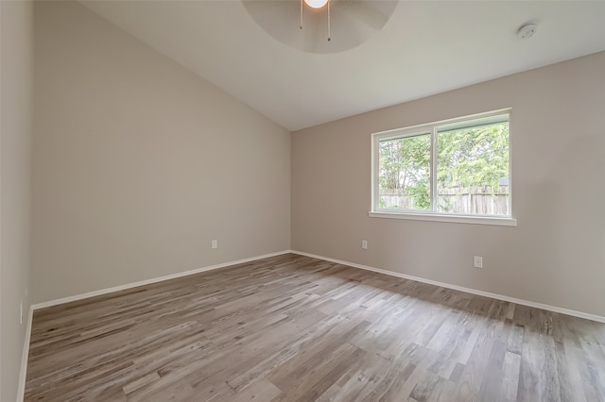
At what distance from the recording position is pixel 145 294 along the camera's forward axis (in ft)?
8.77

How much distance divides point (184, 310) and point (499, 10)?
3.75m

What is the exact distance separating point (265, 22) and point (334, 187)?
260 cm

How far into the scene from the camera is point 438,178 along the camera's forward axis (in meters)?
3.11

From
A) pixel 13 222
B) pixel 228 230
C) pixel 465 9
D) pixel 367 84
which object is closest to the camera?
pixel 13 222

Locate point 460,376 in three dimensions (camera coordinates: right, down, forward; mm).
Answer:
(979, 1090, 1475)

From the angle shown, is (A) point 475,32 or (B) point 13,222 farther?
(A) point 475,32

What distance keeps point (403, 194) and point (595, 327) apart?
210cm

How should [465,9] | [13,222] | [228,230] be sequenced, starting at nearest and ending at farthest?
[13,222] < [465,9] < [228,230]

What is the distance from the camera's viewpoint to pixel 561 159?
2.27 m

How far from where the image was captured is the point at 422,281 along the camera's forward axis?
310cm

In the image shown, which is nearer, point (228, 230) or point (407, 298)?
point (407, 298)

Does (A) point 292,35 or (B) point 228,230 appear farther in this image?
(B) point 228,230

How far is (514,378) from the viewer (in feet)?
4.81

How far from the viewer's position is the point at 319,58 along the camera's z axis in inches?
108

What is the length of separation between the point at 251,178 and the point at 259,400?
10.8 feet

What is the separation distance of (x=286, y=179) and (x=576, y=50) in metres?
3.94

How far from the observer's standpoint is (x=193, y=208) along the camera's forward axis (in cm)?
345

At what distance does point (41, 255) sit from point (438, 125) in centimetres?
465

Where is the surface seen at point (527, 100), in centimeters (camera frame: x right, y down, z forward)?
(230, -103, 244)

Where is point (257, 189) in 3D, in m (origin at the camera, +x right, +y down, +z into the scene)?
(-0.80, -0.21, 4.26)

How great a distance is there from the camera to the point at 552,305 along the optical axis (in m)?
2.32

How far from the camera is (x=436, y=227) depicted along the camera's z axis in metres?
3.01
